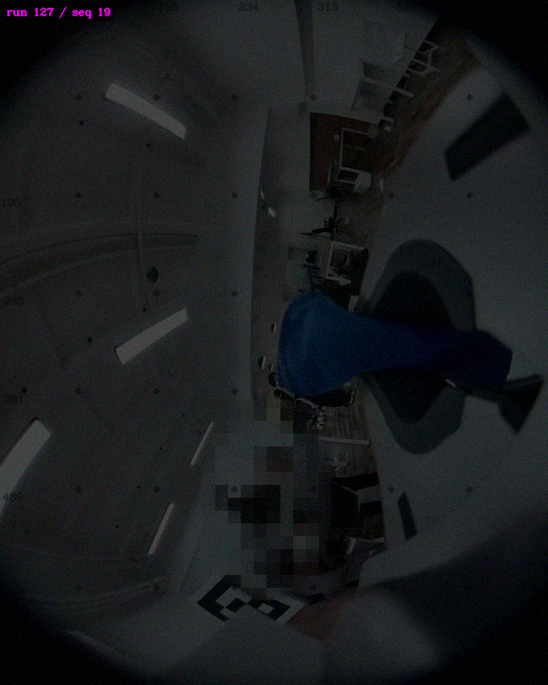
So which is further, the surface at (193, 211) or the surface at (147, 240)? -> the surface at (193, 211)
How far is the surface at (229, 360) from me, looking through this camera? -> about 14.0 feet
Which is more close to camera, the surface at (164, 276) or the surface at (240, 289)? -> the surface at (164, 276)
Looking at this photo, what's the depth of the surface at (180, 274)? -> about 9.7 feet
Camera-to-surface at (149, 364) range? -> about 8.8 feet
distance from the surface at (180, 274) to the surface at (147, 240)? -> about 3.6 feet
